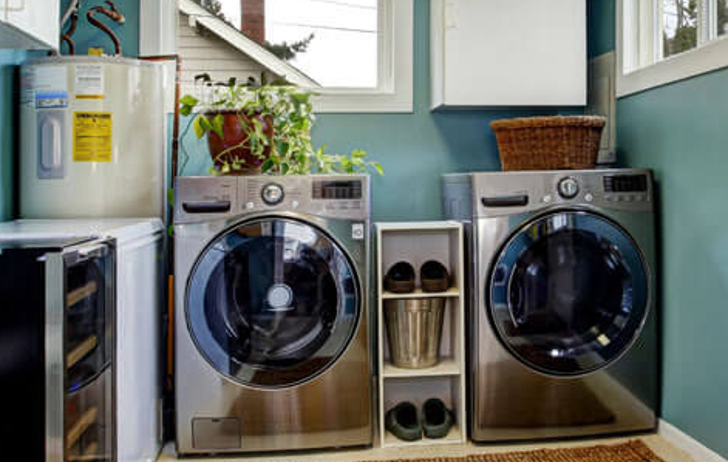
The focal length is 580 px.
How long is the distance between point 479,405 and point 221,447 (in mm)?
926

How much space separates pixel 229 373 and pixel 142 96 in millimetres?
1085

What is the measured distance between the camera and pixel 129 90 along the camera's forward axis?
2.14m

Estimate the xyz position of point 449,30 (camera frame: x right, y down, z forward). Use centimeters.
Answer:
(35, -84, 240)

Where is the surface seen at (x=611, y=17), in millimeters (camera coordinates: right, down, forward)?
(1067, -922, 2508)

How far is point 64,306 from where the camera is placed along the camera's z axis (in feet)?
3.65

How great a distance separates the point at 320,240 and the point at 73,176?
95 cm

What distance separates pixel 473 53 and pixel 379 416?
4.95 feet

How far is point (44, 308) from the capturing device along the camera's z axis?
1072 millimetres

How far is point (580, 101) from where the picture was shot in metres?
2.46

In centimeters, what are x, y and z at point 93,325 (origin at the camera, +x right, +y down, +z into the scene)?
(-62, 22, 132)

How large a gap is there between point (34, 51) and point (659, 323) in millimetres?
2704

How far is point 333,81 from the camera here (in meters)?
2.72

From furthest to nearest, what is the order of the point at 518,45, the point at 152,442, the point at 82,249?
the point at 518,45 → the point at 152,442 → the point at 82,249

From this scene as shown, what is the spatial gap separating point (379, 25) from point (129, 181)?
1388 millimetres

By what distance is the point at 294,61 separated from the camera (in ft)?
8.88

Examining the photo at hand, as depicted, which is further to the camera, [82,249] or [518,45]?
[518,45]

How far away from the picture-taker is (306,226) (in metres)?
2.01

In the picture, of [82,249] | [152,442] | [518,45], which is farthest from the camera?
[518,45]

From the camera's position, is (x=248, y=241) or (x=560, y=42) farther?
(x=560, y=42)

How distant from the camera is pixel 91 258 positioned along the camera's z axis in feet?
4.25

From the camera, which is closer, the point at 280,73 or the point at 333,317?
the point at 333,317

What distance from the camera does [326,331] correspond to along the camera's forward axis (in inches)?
80.0
